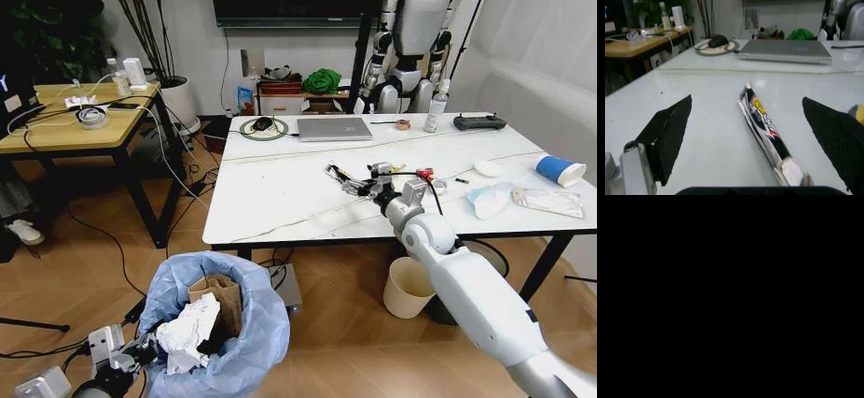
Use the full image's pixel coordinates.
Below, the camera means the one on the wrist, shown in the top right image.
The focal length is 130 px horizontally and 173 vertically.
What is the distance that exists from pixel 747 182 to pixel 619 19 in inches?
62.94

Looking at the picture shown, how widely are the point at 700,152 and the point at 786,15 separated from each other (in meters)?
2.232

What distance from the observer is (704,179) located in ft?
0.583

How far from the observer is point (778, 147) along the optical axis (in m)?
0.168

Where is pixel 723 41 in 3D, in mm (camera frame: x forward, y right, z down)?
(651, -48, -211)

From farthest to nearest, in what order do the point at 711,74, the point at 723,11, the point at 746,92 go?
the point at 723,11, the point at 711,74, the point at 746,92

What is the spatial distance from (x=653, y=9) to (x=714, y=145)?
2403mm

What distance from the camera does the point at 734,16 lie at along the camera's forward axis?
227.2 centimetres

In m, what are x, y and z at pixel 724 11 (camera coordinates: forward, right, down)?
(2.299, -0.155, -1.136)

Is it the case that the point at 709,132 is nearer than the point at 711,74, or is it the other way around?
the point at 709,132

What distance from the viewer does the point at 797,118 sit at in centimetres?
24.6

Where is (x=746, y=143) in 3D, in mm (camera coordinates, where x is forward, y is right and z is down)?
(215, 22, 55)

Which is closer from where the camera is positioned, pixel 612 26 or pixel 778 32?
pixel 612 26

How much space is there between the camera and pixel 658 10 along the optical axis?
2.015m

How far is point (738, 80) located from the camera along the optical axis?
0.374 metres

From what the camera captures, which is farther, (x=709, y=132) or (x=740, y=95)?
(x=740, y=95)

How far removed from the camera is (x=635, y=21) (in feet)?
7.360

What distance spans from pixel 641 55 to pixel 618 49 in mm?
171

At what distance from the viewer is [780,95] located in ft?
0.998

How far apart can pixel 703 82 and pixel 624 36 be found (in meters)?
1.349

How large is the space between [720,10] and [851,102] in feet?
7.892

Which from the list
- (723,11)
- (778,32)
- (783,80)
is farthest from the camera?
(723,11)

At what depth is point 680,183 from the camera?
0.177 meters
